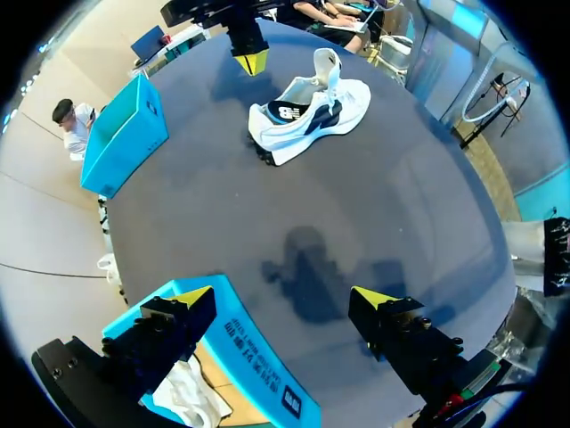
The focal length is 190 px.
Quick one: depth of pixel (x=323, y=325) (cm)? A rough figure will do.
It's roughly 28 cm from the lens.
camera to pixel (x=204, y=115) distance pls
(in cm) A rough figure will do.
About 42 cm from the camera.
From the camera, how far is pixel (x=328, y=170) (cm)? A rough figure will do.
Approximately 34 cm.
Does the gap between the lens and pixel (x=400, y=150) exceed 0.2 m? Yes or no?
yes
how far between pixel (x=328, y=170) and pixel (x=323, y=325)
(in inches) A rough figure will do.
Roughly 11 in.
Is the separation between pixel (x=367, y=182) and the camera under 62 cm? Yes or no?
yes
